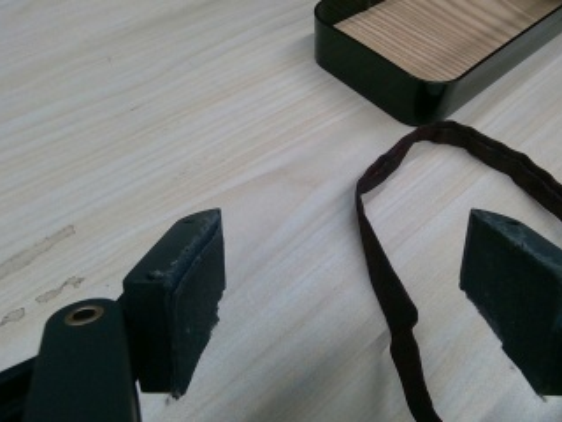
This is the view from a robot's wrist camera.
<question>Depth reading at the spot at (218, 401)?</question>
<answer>135 mm</answer>
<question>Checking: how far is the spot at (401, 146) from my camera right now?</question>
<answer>191 mm</answer>
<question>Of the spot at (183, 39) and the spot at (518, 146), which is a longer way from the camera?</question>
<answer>the spot at (183, 39)</answer>
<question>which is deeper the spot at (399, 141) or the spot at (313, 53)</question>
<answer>the spot at (313, 53)</answer>
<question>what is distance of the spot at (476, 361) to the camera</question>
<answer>139 mm</answer>
